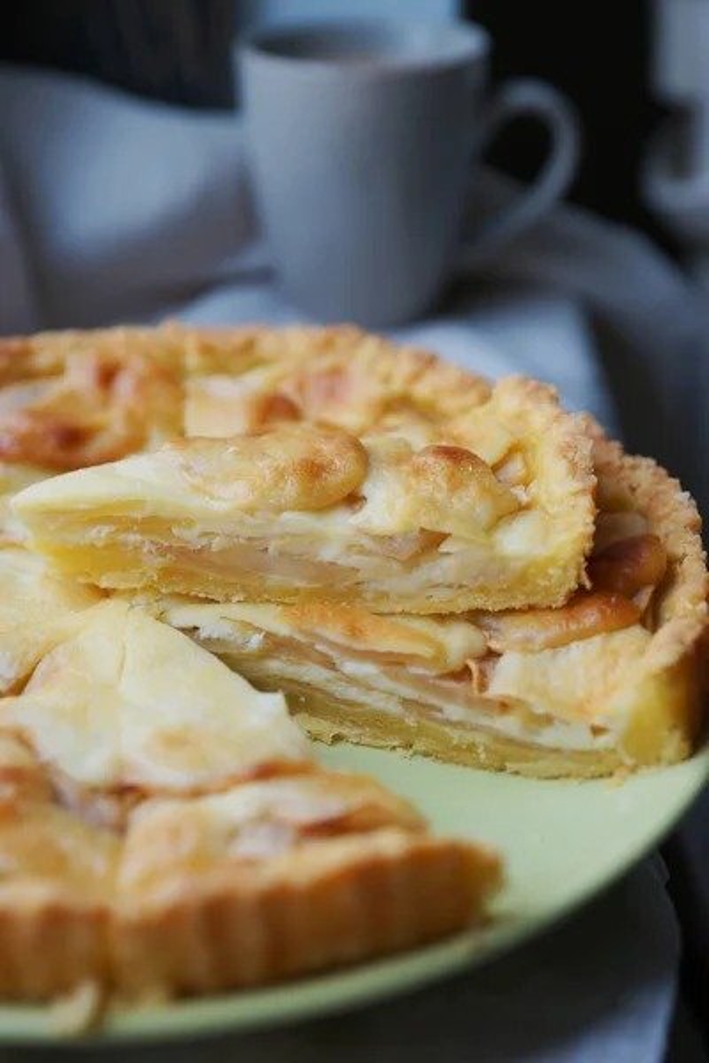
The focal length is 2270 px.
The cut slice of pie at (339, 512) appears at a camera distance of 54 centimetres.
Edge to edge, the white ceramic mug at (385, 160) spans 10 centimetres.
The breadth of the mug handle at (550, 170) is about 3 centimetres.
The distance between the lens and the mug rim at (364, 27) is 76 centimetres.
